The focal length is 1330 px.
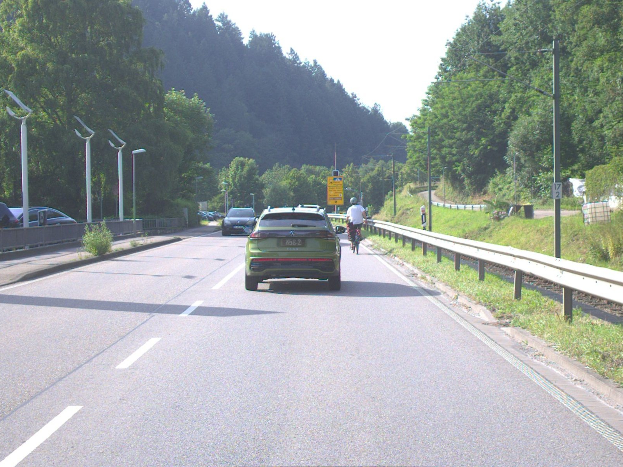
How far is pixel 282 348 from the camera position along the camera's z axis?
1428cm

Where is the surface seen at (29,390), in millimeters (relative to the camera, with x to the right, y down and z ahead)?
(-2319, 1282, 11007)

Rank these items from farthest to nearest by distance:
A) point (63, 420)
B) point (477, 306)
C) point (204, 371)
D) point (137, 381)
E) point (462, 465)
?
point (477, 306) → point (204, 371) → point (137, 381) → point (63, 420) → point (462, 465)

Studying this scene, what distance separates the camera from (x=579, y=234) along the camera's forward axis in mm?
59245

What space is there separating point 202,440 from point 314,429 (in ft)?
2.74

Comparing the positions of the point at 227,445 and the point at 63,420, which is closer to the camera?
the point at 227,445

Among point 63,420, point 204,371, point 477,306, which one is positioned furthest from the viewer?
point 477,306

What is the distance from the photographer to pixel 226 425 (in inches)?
368

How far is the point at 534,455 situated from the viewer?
8221mm

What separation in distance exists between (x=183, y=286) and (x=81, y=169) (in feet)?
168

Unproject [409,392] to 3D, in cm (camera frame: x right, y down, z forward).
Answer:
(79, 128, 1081)

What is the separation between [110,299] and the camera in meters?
21.3

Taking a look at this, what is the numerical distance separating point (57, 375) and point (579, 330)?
5744 mm

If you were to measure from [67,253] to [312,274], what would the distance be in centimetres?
1494

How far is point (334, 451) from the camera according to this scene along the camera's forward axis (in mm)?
8310

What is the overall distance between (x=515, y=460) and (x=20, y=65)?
7039 centimetres

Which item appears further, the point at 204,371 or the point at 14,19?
the point at 14,19

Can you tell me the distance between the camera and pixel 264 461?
801 centimetres

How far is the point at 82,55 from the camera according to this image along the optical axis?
74.1 meters

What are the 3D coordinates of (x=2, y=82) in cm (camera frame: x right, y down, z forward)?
(-1717, -835, 7450)

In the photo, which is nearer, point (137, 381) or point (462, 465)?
point (462, 465)

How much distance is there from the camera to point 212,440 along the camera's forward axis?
8.64 metres

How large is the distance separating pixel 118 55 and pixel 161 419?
6738 cm
